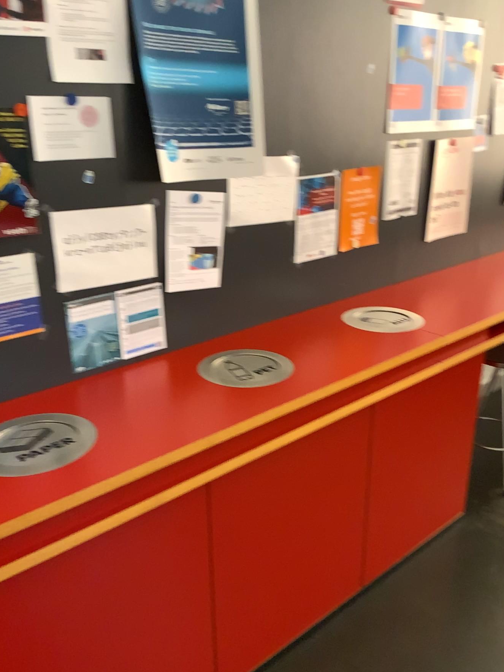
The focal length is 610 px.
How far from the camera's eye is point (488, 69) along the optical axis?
258 cm

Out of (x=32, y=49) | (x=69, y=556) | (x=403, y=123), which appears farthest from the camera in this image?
(x=403, y=123)

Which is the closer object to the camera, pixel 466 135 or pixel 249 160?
pixel 249 160

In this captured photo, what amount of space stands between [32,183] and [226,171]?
1.94 feet

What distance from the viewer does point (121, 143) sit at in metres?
1.59

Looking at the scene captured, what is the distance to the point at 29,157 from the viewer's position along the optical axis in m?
1.45

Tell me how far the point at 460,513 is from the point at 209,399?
4.74 ft

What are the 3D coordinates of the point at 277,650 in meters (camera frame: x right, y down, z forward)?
(0.08, 0.97, 1.86)

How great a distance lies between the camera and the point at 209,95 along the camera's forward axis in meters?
1.73

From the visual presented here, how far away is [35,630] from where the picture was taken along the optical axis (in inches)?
48.8

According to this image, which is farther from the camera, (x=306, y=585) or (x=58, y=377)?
(x=306, y=585)

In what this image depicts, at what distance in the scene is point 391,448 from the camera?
198cm

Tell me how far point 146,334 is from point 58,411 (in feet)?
1.27

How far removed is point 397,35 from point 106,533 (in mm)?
1943

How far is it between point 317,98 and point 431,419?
3.80 feet

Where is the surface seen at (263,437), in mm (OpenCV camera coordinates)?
(29, 257, 1538)

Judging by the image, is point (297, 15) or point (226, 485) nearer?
point (226, 485)

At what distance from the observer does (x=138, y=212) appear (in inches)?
66.2

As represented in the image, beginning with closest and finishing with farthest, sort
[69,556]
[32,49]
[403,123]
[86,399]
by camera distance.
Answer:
[69,556] < [32,49] < [86,399] < [403,123]

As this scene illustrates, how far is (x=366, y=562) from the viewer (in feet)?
6.82

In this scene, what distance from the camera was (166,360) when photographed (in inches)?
72.3

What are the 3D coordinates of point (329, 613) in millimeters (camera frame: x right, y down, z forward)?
(255, 919, 2004)

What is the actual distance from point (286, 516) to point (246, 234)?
88cm
